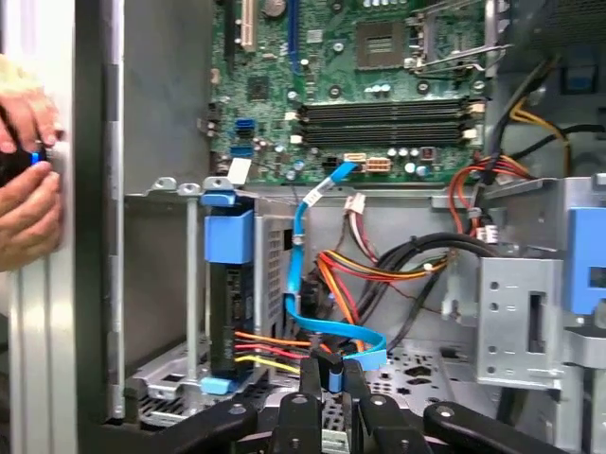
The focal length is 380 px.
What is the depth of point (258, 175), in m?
0.35
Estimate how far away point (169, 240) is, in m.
0.31
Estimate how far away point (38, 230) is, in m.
0.41
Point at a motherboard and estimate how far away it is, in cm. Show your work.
Location: (373, 84)
Edge pixels: (213, 92), (483, 92)
Span in pixels = 483 - 213 = 270 px
Actual span ~ 24.3 cm
Distance from the camera = focal length * actual span / span in pixels = 380 * 24.3 / 270 = 34.2 cm
